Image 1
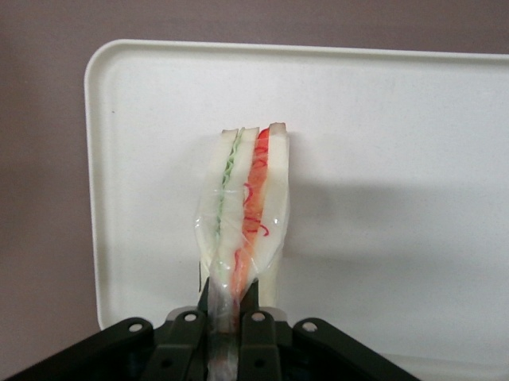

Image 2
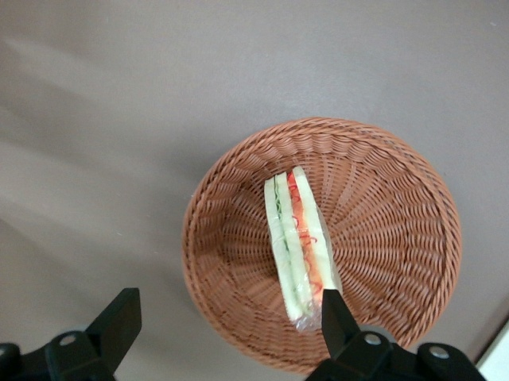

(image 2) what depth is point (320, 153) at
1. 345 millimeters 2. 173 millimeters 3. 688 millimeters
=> 1
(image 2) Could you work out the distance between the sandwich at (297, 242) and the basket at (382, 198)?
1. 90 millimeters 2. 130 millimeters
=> 2
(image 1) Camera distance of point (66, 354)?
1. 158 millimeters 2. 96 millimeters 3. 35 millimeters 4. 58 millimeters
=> 2
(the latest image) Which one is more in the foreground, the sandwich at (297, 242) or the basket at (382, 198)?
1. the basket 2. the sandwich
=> 2
